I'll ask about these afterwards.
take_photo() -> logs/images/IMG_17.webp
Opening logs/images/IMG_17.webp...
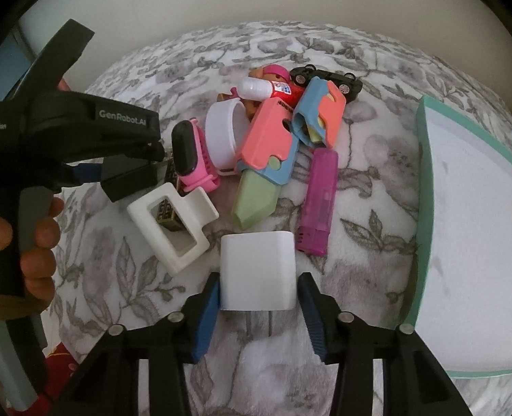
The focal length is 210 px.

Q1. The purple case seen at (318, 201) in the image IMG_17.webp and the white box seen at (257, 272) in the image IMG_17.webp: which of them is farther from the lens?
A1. the purple case

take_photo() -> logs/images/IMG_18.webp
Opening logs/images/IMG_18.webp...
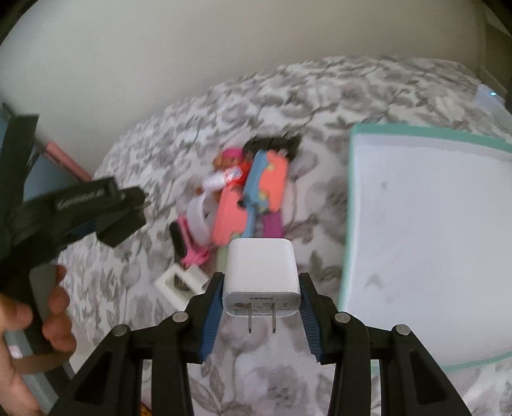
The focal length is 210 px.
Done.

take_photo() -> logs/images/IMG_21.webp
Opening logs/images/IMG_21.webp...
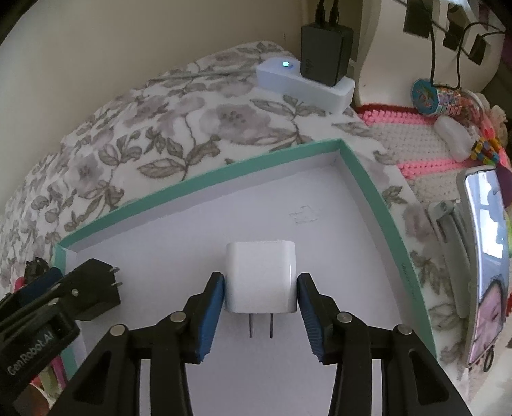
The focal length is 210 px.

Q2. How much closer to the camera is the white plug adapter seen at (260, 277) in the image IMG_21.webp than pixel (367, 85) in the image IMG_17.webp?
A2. 0.083 m

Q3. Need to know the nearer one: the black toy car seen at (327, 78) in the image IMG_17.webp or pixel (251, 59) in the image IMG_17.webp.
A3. the black toy car seen at (327, 78) in the image IMG_17.webp

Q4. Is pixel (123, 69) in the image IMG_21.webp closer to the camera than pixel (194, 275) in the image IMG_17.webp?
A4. no

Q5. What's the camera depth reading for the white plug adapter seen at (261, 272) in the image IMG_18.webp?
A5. 0.106 m

